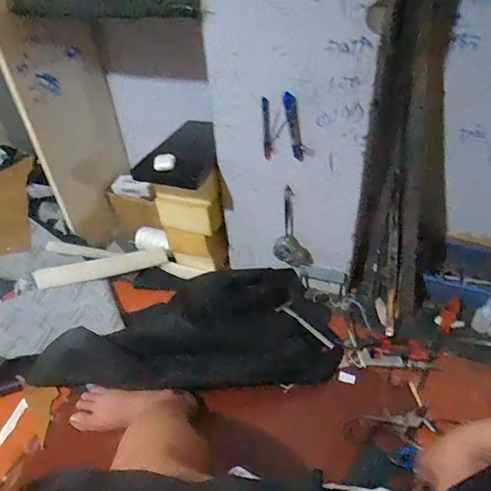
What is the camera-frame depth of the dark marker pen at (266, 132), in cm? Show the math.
Edges: (265, 97), (268, 160)
Real size across the view ≈ 13.0 cm
Size in the image = √((268 - 265)² + (160 - 97)²) = 63 px
Focal length ≈ 420 px
Depth = focal length · real size / size in the image = 420 · 13.0 / 63 = 86.7 cm
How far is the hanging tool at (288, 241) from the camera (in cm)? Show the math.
Edges: (286, 185), (309, 266)
Real size across the view ≈ 19.9 cm
Size in the image = √((309 - 286)² + (266 - 185)²) = 84 px
Depth = focal length · real size / size in the image = 420 · 19.9 / 84 = 99.5 cm
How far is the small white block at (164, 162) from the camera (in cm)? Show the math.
Edges: (153, 162), (176, 162)
Real size across the view ≈ 5.1 cm
Size in the image = 176 - 153 = 23 px
Depth = focal length · real size / size in the image = 420 · 5.1 / 23 = 93.1 cm
